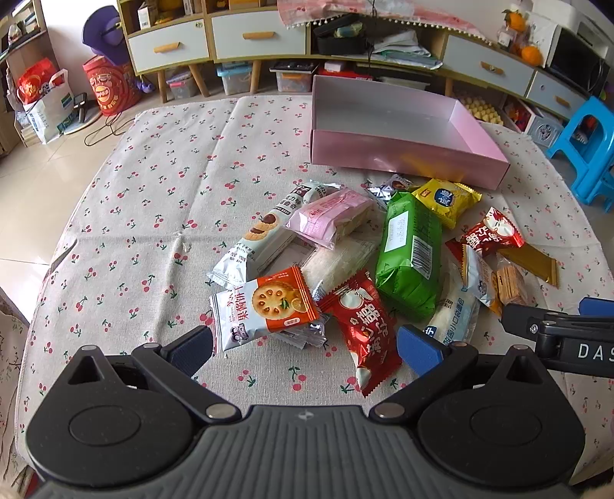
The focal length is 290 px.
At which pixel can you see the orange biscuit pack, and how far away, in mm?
(269, 307), 187 mm

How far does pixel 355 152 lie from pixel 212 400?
0.28 meters

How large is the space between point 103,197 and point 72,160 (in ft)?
3.47

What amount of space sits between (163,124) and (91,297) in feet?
1.00

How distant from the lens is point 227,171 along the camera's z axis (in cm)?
31.8

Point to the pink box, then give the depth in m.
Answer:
(403,154), 0.281 m

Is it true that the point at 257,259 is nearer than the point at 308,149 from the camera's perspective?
Yes

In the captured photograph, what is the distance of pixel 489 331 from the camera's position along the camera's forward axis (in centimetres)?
21.6

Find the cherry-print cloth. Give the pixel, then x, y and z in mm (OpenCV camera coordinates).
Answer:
(154, 192), at (-180, -82, 303)

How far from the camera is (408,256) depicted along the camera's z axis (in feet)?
0.66

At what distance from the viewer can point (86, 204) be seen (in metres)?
0.30

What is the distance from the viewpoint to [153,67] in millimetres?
884

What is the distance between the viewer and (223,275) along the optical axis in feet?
0.74

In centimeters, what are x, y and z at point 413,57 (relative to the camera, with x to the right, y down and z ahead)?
(41.8, -78.4, 83.4)

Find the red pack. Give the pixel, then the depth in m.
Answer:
(368, 326), 0.184 m

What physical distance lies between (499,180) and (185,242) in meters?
0.37

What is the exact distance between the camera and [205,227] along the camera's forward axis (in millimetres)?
273

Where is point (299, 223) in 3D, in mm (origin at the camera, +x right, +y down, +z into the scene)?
(-4, -29, 220)

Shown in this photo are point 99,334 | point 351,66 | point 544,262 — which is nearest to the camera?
point 99,334

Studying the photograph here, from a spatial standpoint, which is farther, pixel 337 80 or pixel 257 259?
pixel 337 80

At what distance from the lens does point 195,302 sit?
0.755ft
